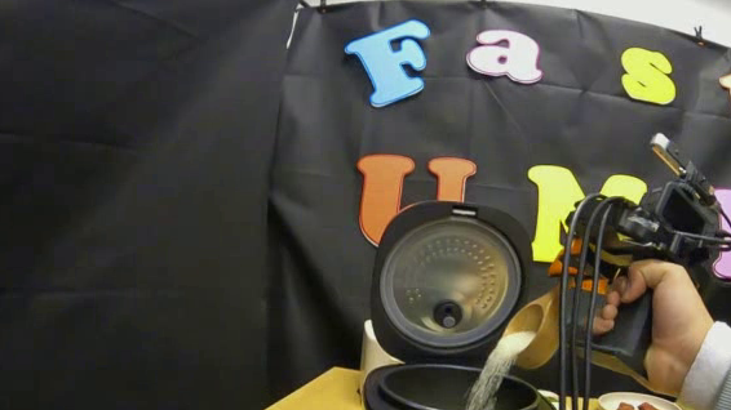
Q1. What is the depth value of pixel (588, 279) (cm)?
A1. roughly 27.9 centimeters

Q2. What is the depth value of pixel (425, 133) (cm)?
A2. roughly 109.4 centimeters

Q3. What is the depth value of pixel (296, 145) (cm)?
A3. roughly 111.3 centimeters

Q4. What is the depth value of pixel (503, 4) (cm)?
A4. roughly 114.6 centimeters

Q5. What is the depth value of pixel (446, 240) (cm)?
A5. roughly 50.3 centimeters

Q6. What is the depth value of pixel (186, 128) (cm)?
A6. roughly 90.0 centimeters

